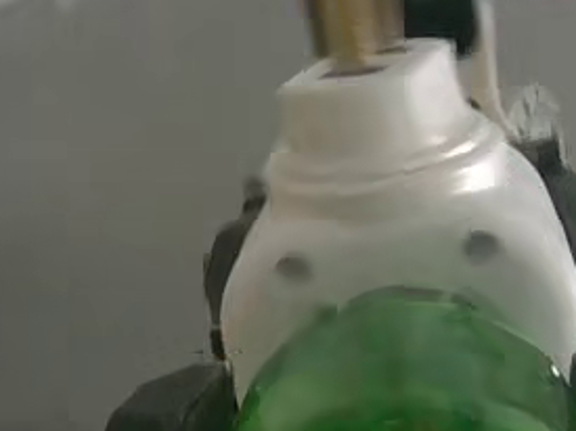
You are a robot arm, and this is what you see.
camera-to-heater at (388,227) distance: 0.106 m.
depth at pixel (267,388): 0.084 m.
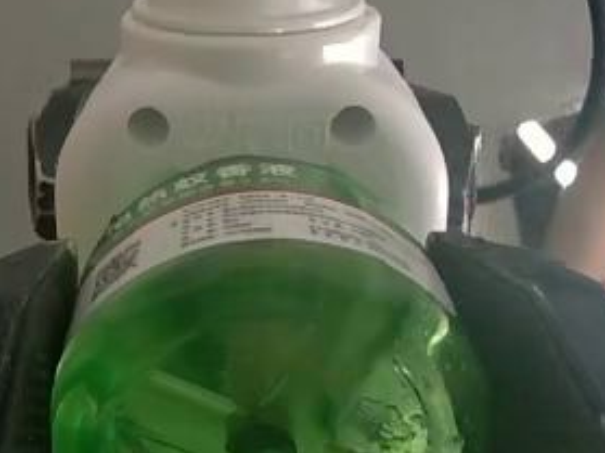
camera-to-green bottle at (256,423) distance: 0.079 m.
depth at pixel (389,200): 0.107 m.
